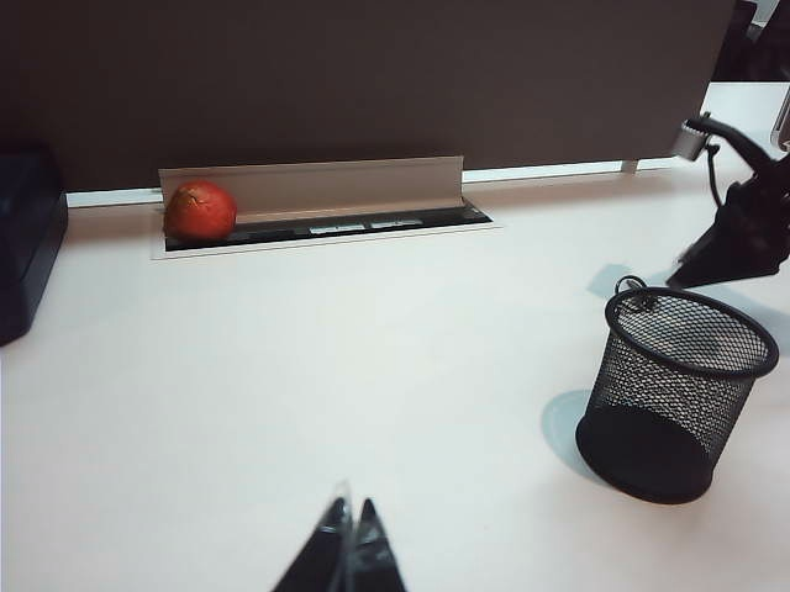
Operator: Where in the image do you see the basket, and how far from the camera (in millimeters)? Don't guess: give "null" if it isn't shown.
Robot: <678, 376>, 284 mm
